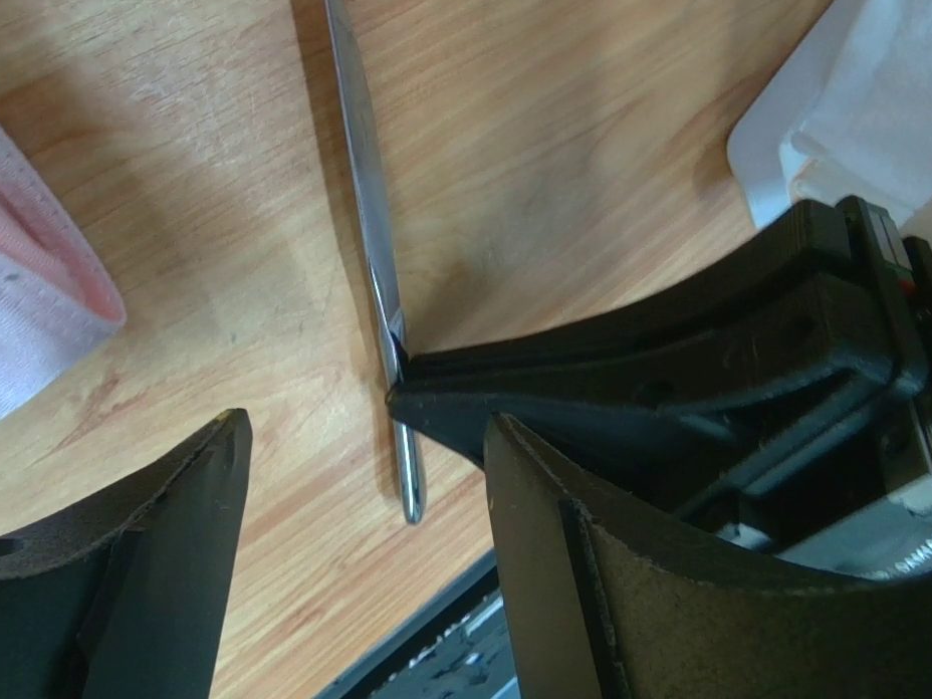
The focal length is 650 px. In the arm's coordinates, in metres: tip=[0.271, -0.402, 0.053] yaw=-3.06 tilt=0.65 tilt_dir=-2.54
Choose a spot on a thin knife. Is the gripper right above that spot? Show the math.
Thin knife: at (354, 92)
Going straight down, the gripper lands at: (280, 341)
Error right in the image ≈ 0.022 m
Error up in the image ≈ 0.064 m
Image right, in the arm's axes = (cos(yaw), sin(yaw)) = (cos(-3.06), sin(-3.06)) = (-0.997, -0.082)
Image up, in the arm's axes = (-sin(yaw), cos(yaw)) = (0.082, -0.997)
Move = error right × image right + error up × image up = 0.022 × (-0.997, -0.082) + 0.064 × (0.082, -0.997) = (-0.017, -0.066) m
Goal = tip + move = (0.271, -0.402) + (-0.017, -0.066) = (0.254, -0.468) m
Distance to move = √((-0.017)² + (-0.066)²) = 0.068 m
Lined up (within 0.02 m)? 0.068 ≥ 0.02, so no
